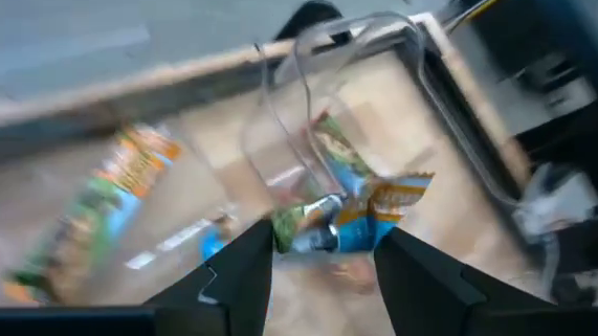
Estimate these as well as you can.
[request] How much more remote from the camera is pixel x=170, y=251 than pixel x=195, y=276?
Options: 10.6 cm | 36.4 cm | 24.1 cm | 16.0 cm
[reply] 16.0 cm
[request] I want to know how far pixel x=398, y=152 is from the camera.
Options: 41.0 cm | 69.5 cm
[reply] 41.0 cm
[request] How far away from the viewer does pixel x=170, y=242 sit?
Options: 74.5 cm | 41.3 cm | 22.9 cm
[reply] 22.9 cm
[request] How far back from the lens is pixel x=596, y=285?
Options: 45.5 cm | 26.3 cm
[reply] 45.5 cm
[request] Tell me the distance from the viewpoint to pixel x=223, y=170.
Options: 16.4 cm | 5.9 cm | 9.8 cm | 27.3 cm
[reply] 27.3 cm
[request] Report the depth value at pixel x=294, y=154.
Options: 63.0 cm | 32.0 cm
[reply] 32.0 cm
